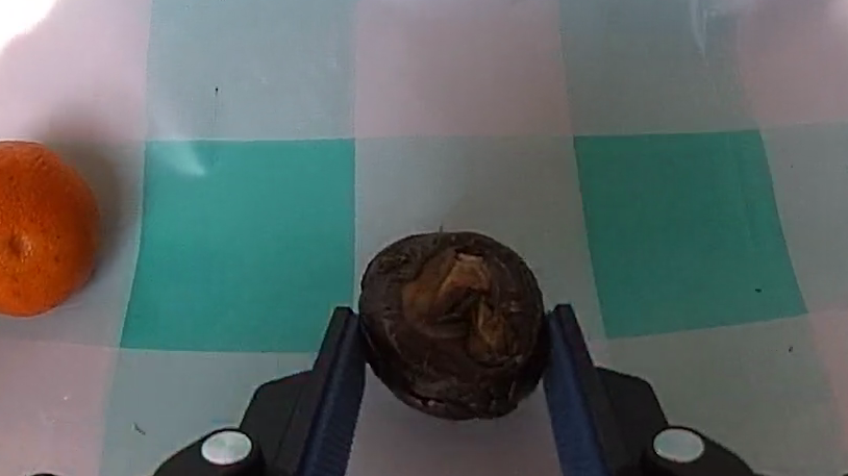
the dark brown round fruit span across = 3.3 centimetres
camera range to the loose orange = 11.5 centimetres
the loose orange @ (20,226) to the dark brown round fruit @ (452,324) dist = 9.4 centimetres
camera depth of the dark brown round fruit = 10.8 centimetres
